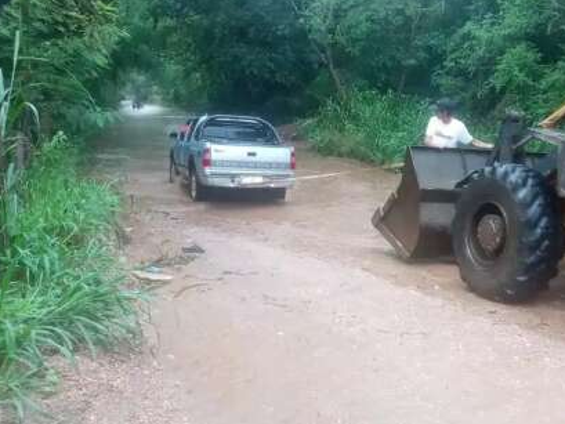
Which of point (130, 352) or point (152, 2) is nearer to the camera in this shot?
point (130, 352)

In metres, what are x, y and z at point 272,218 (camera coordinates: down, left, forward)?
(0.11, 0.15, 13.62)

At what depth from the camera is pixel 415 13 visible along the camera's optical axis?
71.9 feet

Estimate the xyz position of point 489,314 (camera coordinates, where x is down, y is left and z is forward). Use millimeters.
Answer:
(854, -1729, 7165)

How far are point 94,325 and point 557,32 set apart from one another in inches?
534

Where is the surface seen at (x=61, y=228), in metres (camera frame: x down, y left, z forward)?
(0.13, 1.77, 7.10)

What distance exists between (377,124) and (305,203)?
732 centimetres

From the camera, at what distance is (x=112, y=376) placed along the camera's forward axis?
5.16m

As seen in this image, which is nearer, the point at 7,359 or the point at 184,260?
the point at 7,359

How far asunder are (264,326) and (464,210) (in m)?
2.47

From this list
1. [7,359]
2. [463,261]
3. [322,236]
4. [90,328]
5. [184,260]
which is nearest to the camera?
[7,359]

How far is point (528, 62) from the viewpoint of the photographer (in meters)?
16.6

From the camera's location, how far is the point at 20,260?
5.66 metres

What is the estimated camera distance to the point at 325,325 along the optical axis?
669 cm

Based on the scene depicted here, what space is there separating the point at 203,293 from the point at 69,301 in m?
2.52

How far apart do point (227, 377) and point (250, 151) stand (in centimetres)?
955

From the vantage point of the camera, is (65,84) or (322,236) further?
(322,236)

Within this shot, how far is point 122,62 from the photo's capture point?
83.8 feet

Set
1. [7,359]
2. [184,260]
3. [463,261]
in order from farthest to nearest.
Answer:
[184,260], [463,261], [7,359]

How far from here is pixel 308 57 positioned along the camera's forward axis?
29309 mm

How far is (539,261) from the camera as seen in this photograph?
711 cm

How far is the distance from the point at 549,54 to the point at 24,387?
1521 cm

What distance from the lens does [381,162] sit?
67.1 feet
